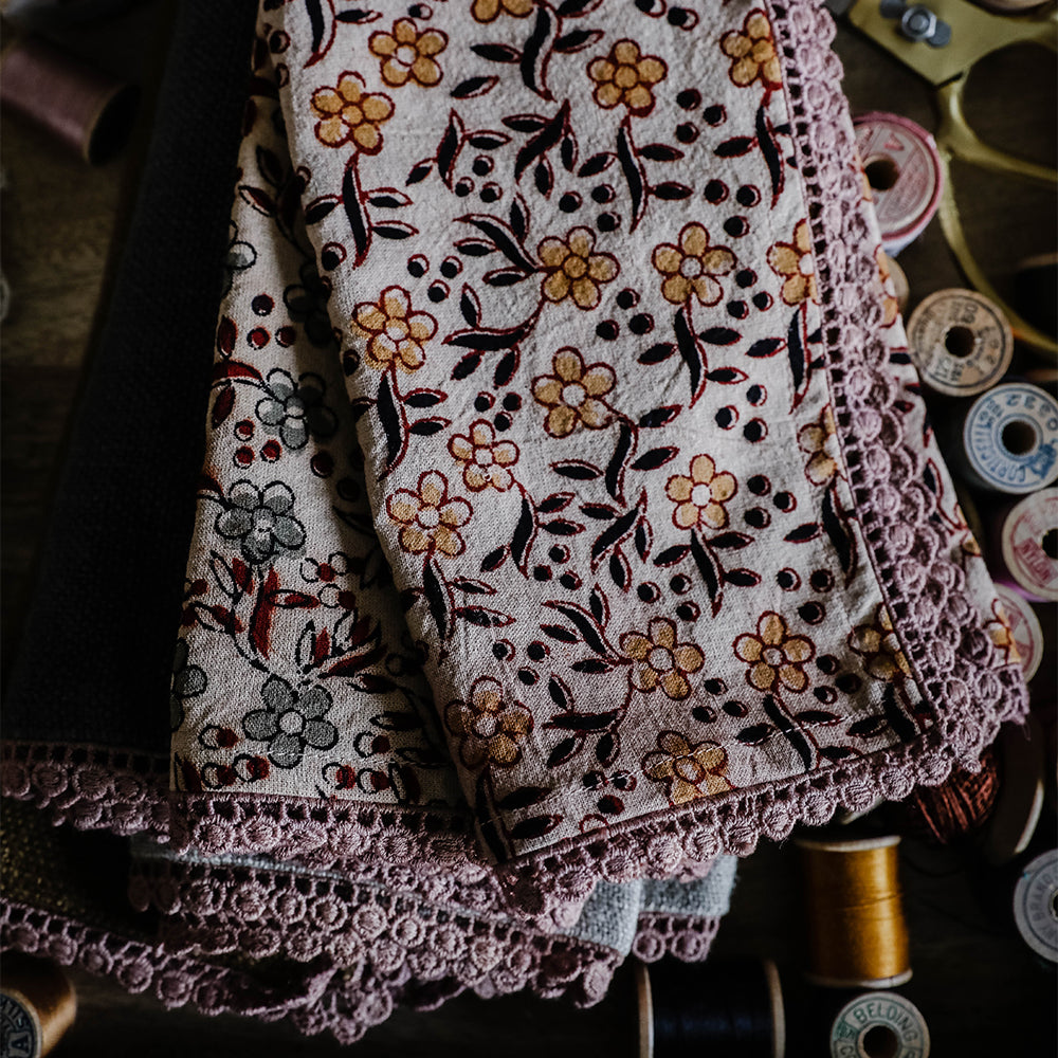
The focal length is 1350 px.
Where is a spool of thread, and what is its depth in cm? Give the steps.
Pixel: (855, 913)
Edge pixels: (843, 841), (865, 987)
Span in the image = √((865 − 843)² + (987 − 841)²) = 148 px
Actual span ≈ 3.6 cm
Distance = focal length × actual span ÷ span in the image = 1350 × 3.6 ÷ 148 = 32.8 cm
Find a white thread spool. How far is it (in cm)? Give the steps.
Pixel: (899, 176)
Edge pixels: (888, 114), (911, 240)
Span in the image = √((911 − 888)² + (240 − 114)²) = 128 px
Actual span ≈ 3.1 cm
Distance = focal length × actual span ÷ span in the image = 1350 × 3.1 ÷ 128 = 32.7 cm
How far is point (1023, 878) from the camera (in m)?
0.32
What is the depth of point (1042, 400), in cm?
32.5
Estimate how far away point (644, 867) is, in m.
0.27
